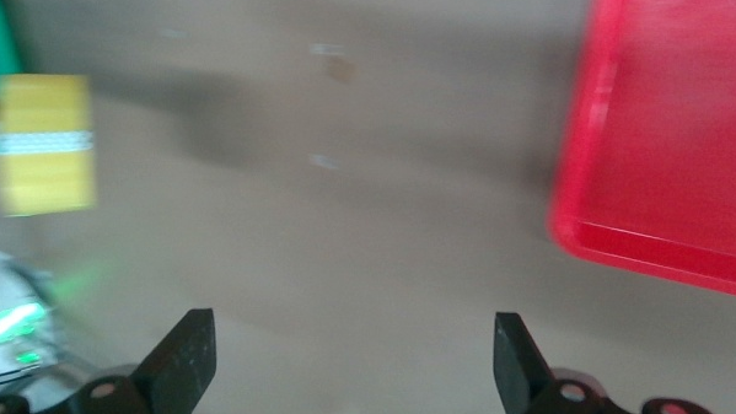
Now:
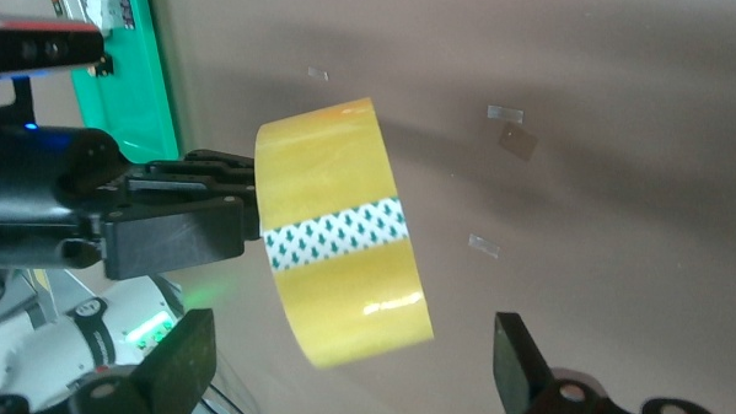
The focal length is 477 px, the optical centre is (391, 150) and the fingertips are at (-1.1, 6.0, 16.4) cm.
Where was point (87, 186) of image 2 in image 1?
out of view
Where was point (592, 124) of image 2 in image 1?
[391, 50]
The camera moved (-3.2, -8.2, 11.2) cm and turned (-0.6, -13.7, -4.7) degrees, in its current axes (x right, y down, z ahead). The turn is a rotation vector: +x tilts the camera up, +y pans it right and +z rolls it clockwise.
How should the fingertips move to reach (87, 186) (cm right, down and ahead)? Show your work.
Match in image 1: out of view, so can't triangulate
Depth by eye ≈ 25.1 cm
Right of the camera ≈ -16.2 cm
Down from the camera ≈ 1.9 cm
Offset = (right, down, depth) − fingertips = (-16.2, 1.9, 25.1) − (-1.1, 6.0, 16.4) = (-15.1, -4.1, 8.7) cm
Between the fingers? no
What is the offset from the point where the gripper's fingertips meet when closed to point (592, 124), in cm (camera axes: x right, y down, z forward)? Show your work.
Match in image 1: (391, 50)
Lens distortion: small
With the camera's turn undone = (391, 50) rotated by (0.6, 13.7, 4.7) degrees = (516, 47)
Disparity in y = 47 − 124 = -77 px
Pixels from centre = 47 − 150 = -103 px
Depth = (focal length × move down − pixels from centre × move ahead) ÷ disparity = (477 × (-8.2) − (-103) × 11.2) ÷ (-77) = (-3911.4 − (-1153.6)) ÷ (-77) = -2757.8 ÷ (-77) = 35.8 cm
Right of the camera = (x − centre x) × depth ÷ focal length = (592 − 391) × 35.8 ÷ 477 = 15.1 cm
Down from the camera = (y − centre y) × depth ÷ focal length = (124 − 150) × 35.8 ÷ 477 = -2.0 cm
Offset = (right, down, depth) − fingertips = (15.1, -2.0, 35.8) − (-1.1, 6.0, 16.4) = (16.2, -8.0, 19.4) cm
Between the fingers? no
